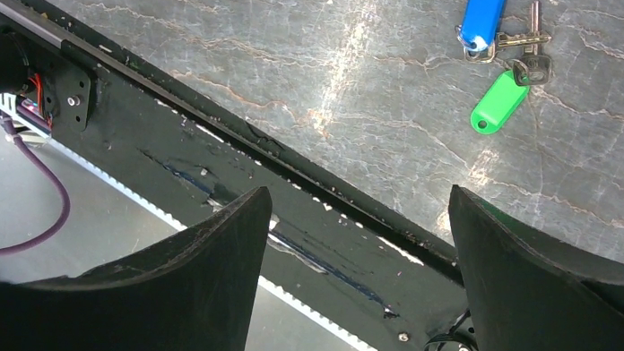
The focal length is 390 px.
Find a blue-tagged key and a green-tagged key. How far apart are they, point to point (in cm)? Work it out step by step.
Blue-tagged key: pixel (478, 29), depth ≈ 24.8 cm
Green-tagged key: pixel (496, 107), depth ≈ 26.2 cm
Offset across the image ≈ 5.1 cm
Depth offset = 26.2 - 24.8 = 1.4 cm
Straight-line distance = √(offset across the image² + depth offset²) = √(5.1² + 1.4²) = 5.3 cm
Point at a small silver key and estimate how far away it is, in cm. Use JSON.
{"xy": [531, 68], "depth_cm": 24.9}
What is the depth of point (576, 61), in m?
0.242
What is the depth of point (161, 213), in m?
0.405
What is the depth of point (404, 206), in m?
0.314
